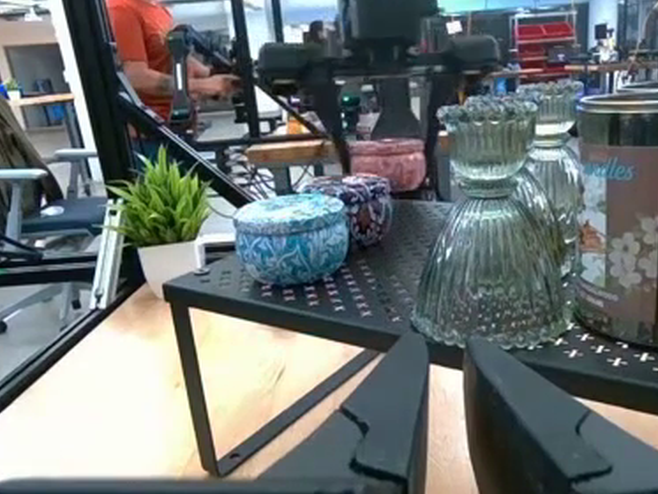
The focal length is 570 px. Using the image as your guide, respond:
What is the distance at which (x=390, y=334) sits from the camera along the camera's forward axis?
0.799 ft

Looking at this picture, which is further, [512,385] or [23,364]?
[23,364]

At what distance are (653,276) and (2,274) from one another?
2.817 ft

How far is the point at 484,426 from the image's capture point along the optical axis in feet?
0.28

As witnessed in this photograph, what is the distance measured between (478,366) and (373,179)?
0.925ft

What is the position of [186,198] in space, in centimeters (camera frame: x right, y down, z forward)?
(-16.1, -5.5, 68.3)

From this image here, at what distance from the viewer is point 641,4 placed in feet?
10.68

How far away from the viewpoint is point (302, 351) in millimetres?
533

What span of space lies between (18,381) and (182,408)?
176mm

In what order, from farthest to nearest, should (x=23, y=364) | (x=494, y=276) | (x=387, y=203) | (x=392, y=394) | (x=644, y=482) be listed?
(x=23, y=364) → (x=387, y=203) → (x=494, y=276) → (x=392, y=394) → (x=644, y=482)

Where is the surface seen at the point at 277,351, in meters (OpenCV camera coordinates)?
(-0.046, 0.098, 0.536)

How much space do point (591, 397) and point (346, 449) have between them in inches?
6.39

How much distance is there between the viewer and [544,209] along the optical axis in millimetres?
235

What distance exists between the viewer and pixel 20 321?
9.358 feet

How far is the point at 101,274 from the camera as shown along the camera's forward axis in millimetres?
714

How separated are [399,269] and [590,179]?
12.7 cm

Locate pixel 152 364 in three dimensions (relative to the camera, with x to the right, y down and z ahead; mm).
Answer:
(-161, 109, 547)

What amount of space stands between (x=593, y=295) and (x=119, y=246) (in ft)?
2.02

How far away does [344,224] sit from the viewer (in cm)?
31.8

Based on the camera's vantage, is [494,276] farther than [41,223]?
No

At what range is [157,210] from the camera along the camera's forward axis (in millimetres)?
671

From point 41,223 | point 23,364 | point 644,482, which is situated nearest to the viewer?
point 644,482

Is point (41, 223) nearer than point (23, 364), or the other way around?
point (23, 364)
